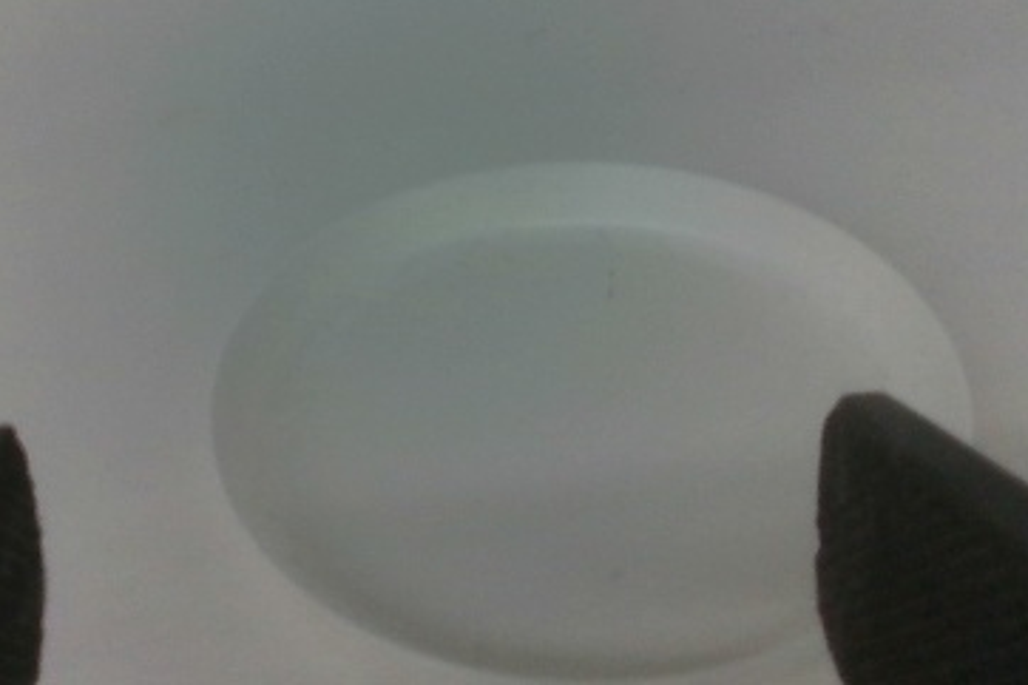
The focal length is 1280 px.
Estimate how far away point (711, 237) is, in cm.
38.7
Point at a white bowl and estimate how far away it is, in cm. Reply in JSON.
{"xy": [421, 436], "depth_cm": 33.7}
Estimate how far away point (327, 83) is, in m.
0.52
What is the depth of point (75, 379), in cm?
37.4
